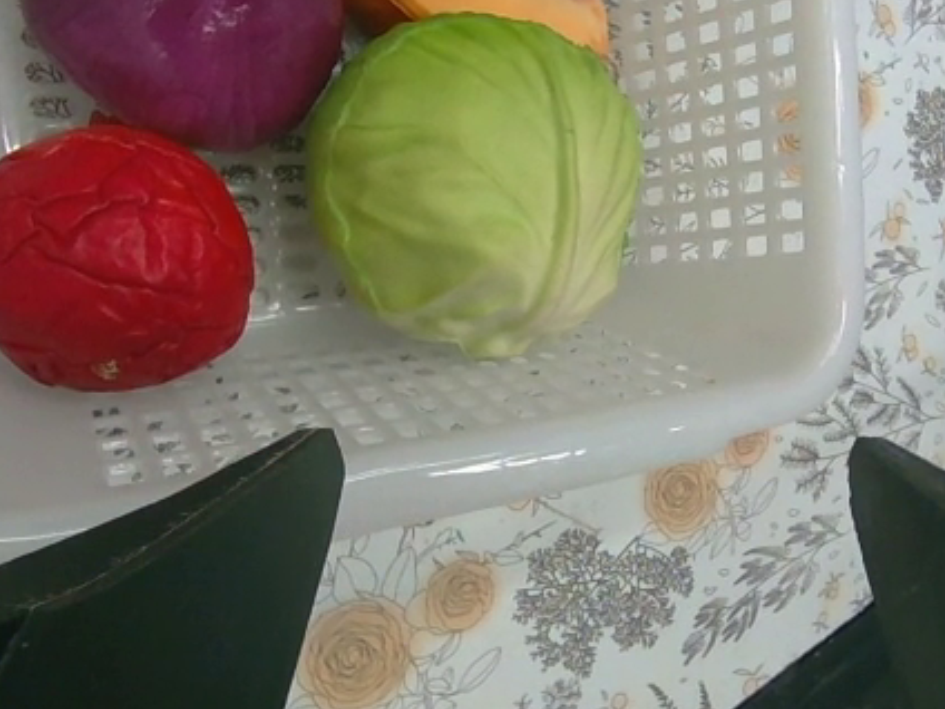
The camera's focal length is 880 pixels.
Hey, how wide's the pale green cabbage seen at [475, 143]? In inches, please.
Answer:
About 3.5 in, judging by the image.
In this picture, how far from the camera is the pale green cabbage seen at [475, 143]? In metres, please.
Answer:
Maybe 0.219 m.
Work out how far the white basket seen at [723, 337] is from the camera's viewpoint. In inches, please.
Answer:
The white basket seen at [723, 337] sits about 11.2 in away.
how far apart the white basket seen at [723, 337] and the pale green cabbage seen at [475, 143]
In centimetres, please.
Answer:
10.7 cm or so.
